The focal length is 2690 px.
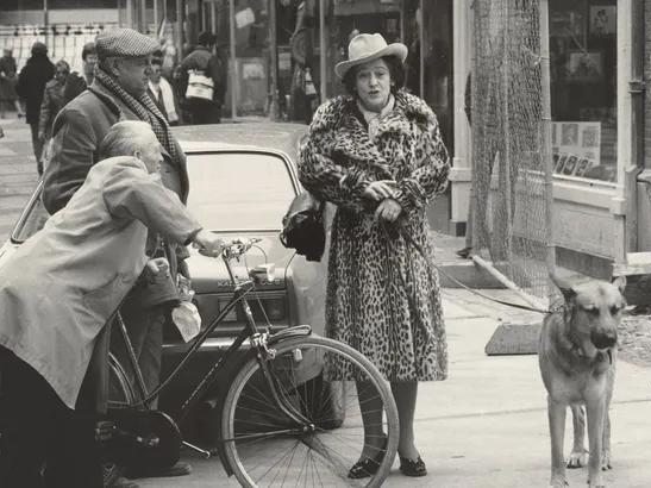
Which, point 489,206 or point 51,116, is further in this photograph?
point 51,116

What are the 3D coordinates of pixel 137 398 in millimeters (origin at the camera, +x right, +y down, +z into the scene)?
(-760, 623, 10854)

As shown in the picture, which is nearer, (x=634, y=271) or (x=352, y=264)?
(x=352, y=264)

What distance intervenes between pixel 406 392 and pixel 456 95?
15732mm

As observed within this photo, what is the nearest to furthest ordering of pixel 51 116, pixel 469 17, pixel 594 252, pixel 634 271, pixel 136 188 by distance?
pixel 136 188
pixel 634 271
pixel 594 252
pixel 469 17
pixel 51 116

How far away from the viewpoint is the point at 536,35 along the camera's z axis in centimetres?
1648

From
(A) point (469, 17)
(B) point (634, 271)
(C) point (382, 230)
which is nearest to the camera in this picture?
(C) point (382, 230)

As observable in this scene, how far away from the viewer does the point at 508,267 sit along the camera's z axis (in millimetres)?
18190

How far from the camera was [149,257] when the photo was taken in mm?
10722

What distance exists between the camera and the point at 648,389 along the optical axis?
14.3 meters

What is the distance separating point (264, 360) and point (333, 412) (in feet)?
6.57

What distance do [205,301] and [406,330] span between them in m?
1.24

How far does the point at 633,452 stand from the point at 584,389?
1604 millimetres

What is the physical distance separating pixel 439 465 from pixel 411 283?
1089 millimetres

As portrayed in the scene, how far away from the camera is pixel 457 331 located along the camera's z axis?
17806 millimetres

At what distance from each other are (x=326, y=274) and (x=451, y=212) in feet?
47.5

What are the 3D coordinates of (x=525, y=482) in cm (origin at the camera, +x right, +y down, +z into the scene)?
(84, 100, 1129)

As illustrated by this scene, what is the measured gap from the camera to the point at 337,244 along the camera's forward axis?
11.5 metres

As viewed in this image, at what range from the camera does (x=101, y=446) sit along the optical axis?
10347 millimetres

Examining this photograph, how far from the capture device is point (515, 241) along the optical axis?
17.9 m

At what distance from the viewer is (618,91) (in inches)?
811

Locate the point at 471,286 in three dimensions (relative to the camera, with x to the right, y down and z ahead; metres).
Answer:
(1.13, 0.33, 20.71)

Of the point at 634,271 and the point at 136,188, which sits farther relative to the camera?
the point at 634,271
